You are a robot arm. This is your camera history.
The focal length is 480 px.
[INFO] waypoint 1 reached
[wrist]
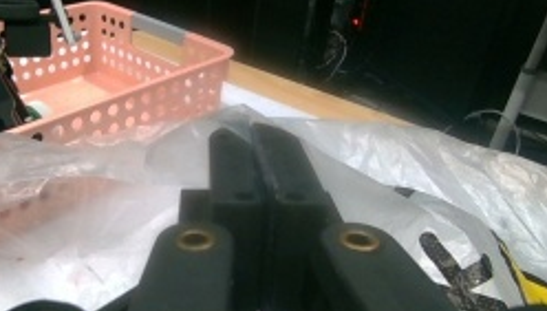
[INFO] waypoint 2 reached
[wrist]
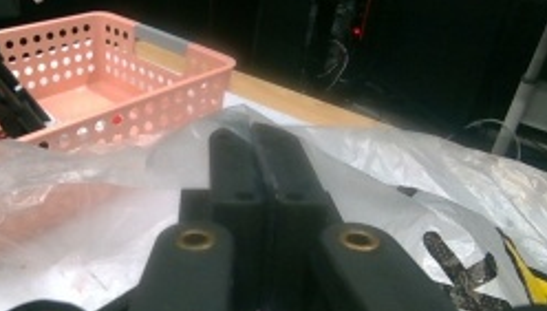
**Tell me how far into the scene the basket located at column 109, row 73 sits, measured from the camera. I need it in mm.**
About 528 mm from the camera.

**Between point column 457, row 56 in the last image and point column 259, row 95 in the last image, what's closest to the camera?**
Looks like point column 259, row 95 in the last image.

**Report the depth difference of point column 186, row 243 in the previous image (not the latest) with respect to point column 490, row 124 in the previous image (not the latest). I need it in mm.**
Depth difference is -1729 mm.

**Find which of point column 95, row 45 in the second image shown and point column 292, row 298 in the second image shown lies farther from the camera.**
It would be point column 95, row 45 in the second image shown.

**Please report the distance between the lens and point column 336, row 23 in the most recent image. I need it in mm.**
It's about 2072 mm away.

